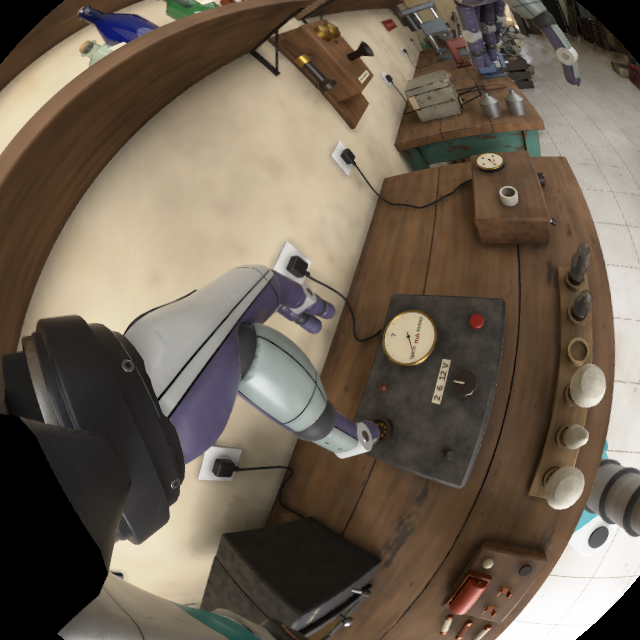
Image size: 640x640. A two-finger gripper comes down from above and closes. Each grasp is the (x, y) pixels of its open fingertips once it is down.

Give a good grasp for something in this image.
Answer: [[543, 509], [580, 460]]

